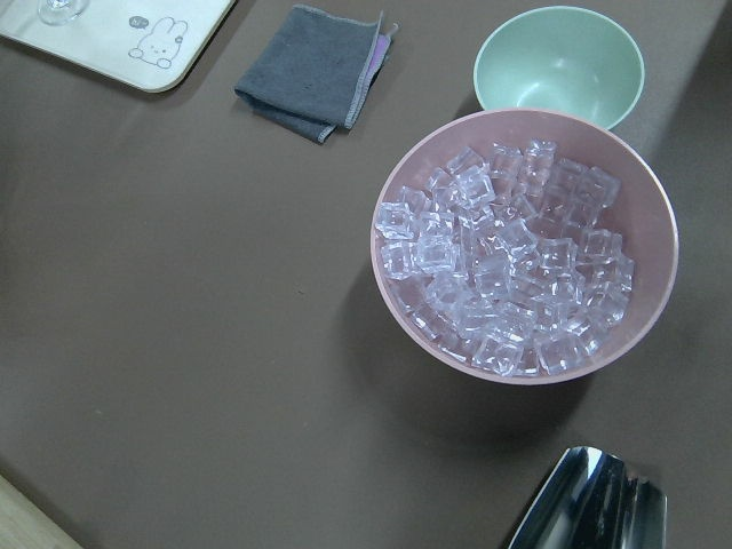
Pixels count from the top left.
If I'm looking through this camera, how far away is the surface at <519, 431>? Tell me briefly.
The depth is 40.4 cm.
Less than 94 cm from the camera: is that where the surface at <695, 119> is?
yes
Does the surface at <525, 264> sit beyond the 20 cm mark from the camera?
yes
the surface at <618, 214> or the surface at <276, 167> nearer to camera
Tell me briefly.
The surface at <618, 214>.
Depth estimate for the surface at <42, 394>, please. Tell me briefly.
47.9 cm, roughly.
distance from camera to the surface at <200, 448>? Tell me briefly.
Roughly 44.0 cm.
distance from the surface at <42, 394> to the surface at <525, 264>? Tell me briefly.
They're about 43.7 cm apart.
